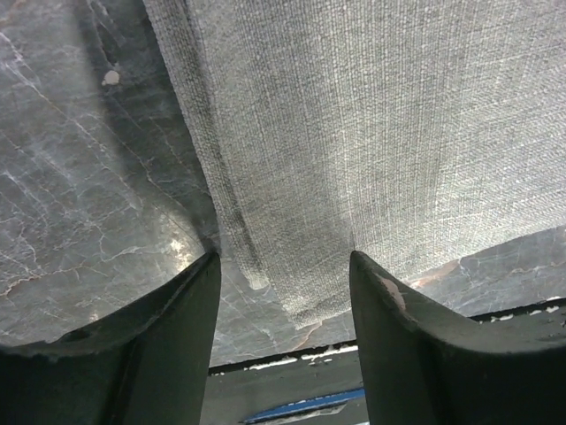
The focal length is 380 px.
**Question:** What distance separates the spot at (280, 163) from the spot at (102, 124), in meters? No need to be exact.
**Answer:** ~0.05 m

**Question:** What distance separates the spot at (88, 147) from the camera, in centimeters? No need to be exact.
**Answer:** ~11 cm

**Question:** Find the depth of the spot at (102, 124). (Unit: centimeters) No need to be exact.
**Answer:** ~11 cm

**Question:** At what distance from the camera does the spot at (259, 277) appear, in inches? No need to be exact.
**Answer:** ~6 in

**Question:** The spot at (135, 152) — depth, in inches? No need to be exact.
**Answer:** ~5 in

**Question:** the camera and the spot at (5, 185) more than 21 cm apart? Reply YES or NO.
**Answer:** NO

